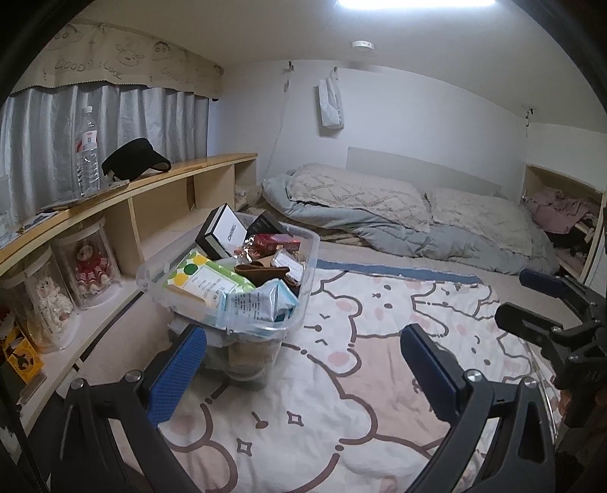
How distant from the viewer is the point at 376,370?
0.43m

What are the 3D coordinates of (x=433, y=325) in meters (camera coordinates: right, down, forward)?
(0.366, 0.181, 0.554)

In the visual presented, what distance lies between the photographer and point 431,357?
3.15 inches

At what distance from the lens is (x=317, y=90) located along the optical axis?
3.669 ft

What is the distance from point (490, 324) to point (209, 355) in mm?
765

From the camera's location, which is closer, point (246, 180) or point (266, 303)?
point (266, 303)

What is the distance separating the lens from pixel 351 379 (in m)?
0.41

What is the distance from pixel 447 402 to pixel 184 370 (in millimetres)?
106

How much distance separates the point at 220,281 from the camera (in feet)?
1.20

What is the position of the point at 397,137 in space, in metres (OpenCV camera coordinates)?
(0.580, -0.742, 1.182)

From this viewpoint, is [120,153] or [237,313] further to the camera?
[120,153]

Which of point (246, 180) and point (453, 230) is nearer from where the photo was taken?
point (453, 230)

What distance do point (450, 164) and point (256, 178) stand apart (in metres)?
1.28

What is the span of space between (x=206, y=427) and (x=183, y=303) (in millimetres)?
207

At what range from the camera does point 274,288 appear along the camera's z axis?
0.33 m

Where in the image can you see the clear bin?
(303,242)

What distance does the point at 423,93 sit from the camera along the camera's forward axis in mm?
1005

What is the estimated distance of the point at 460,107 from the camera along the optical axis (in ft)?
3.23
